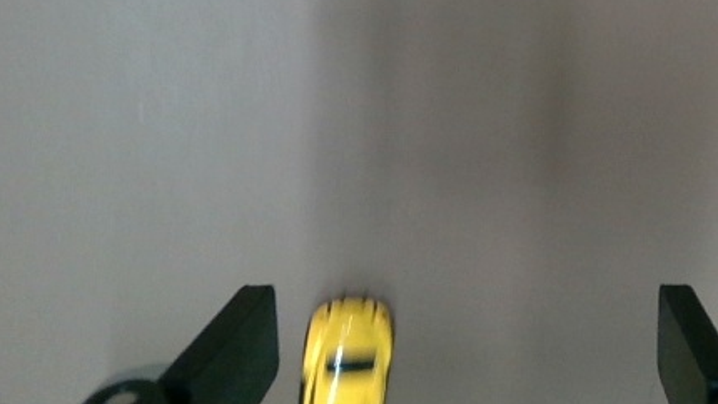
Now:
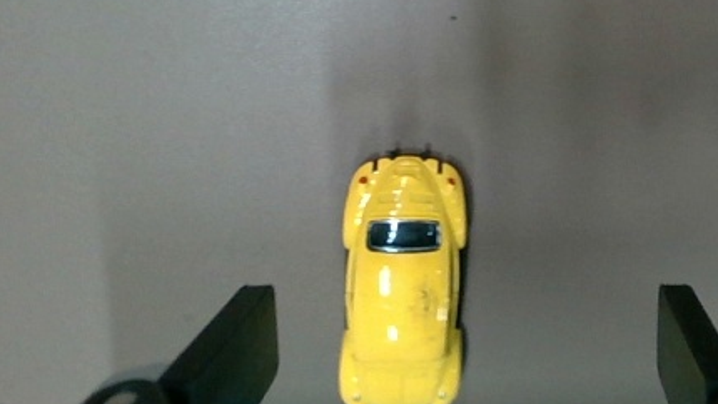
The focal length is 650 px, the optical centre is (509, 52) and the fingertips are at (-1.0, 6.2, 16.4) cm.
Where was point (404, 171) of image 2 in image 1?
[350, 310]
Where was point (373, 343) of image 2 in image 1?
out of view
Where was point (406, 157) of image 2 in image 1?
[352, 298]
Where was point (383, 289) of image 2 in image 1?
out of view
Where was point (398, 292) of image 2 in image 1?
out of view
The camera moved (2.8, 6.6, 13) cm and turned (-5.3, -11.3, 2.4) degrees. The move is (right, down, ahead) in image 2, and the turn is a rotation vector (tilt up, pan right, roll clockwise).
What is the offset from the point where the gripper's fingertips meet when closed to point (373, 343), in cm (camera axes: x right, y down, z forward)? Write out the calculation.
Match in image 1: out of view, so can't triangulate
Depth by eye ≈ 22.9 cm
Right of the camera = (x − centre x) × depth / focal length = (373 − 509) × 22.9 / 650 = -4.8 cm
Down from the camera = (y − centre y) × depth / focal length = (343 − 52) × 22.9 / 650 = 10.3 cm
Offset = (right, down, depth) − fingertips = (-4.8, 10.3, 22.9) − (-1.0, 6.2, 16.4) = (-3.8, 4.1, 6.5) cm
Would closing now pinch that exact spot? no
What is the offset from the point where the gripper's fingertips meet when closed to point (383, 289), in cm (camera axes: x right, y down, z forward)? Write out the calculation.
Match in image 1: out of view, so can't triangulate
Depth by eye ≈ 22.6 cm
Right of the camera = (x − centre x) × depth / focal length = (383 − 509) × 22.6 / 650 = -4.4 cm
Down from the camera = (y − centre y) × depth / focal length = (289 − 52) × 22.6 / 650 = 8.2 cm
Offset = (right, down, depth) − fingertips = (-4.4, 8.2, 22.6) − (-1.0, 6.2, 16.4) = (-3.4, 2.0, 6.2) cm
Would closing now pinch that exact spot? no
